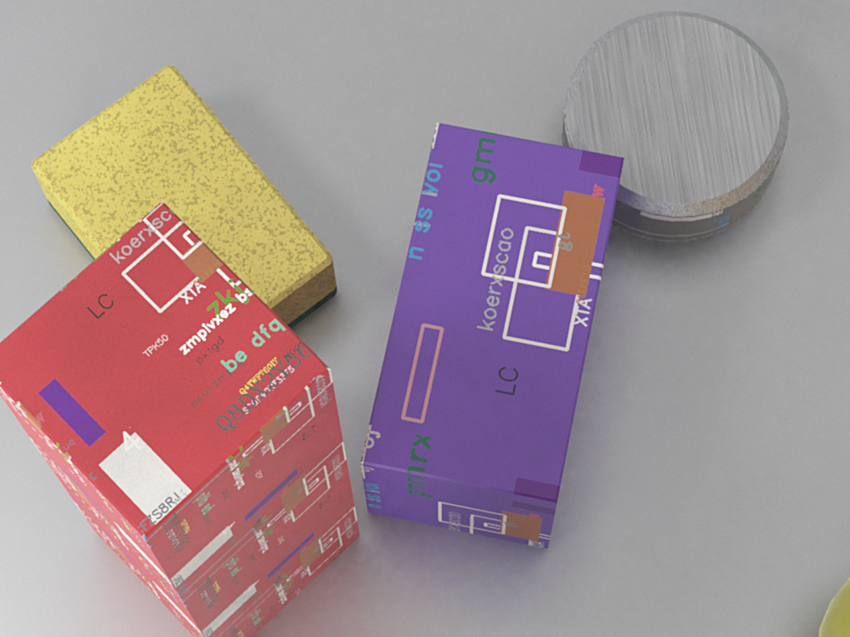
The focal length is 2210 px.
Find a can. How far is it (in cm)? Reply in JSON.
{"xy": [680, 122], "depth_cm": 83.4}
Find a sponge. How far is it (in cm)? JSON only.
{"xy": [195, 182], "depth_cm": 82.4}
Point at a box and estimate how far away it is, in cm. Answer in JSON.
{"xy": [187, 427], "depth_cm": 61.1}
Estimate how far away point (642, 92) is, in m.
0.838
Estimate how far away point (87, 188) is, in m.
0.823
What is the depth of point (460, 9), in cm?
88.8
